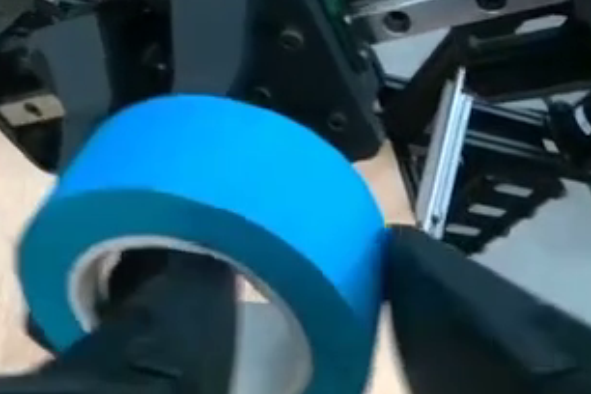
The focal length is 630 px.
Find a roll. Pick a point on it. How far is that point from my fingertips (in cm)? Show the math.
Where the fingertips would meet: at (308, 243), depth ≈ 11.0 cm
Roll: at (199, 176), depth ≈ 8.7 cm
Forward = object depth - fingertip depth = 8.7 - 11.0 = -2.3 cm
Right of the fingertips ≈ -1.7 cm
Down from the fingertips ≈ -1.3 cm
Total distance = √(forward² + right² + down²) = √((-2.3)² + (-1.7)² + (-1.3)²) = 3.1 cm
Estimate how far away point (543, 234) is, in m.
2.052
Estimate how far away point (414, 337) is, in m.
0.090
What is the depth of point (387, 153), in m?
0.594
